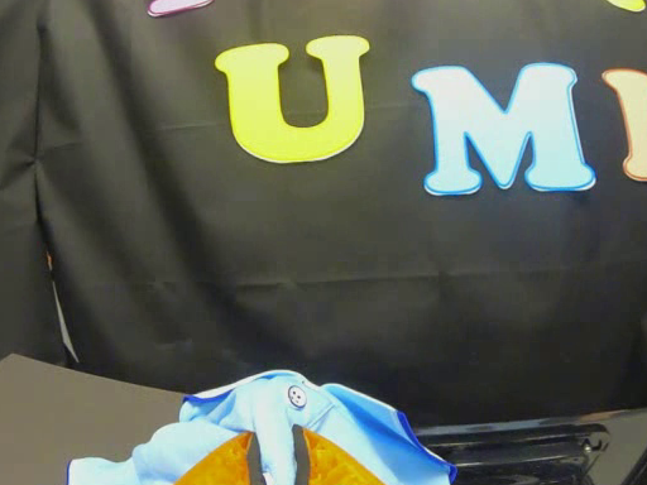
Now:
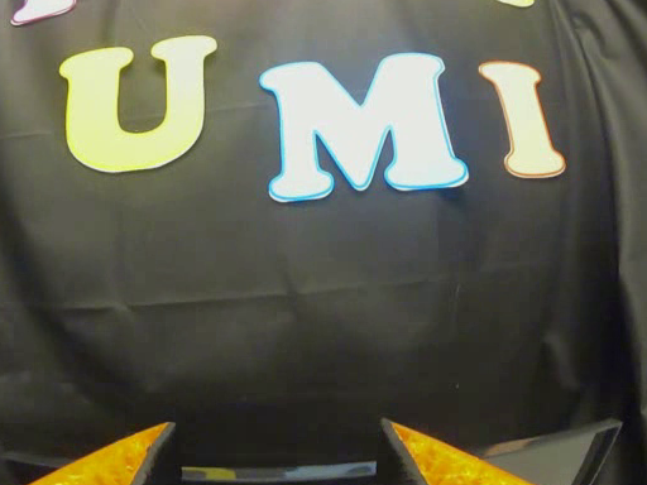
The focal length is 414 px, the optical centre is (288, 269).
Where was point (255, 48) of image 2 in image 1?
[402, 49]
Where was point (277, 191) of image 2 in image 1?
[432, 185]
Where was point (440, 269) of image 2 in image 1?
[564, 261]
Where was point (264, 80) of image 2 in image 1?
[416, 82]
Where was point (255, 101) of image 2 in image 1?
[407, 101]
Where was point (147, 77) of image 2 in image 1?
[303, 74]
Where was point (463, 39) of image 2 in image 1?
[587, 45]
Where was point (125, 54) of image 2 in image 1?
[281, 51]
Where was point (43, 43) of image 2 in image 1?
[190, 36]
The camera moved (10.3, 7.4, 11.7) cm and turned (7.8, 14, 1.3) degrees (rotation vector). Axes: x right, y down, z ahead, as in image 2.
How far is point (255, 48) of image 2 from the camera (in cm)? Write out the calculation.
Match in image 1: (402, 49)
Lens distortion: too large to triangulate
Estimated depth: about 67.9 cm
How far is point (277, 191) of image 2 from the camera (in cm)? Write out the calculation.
Match in image 1: (432, 185)
Lens distortion: too large to triangulate
Estimated depth: about 68.9 cm
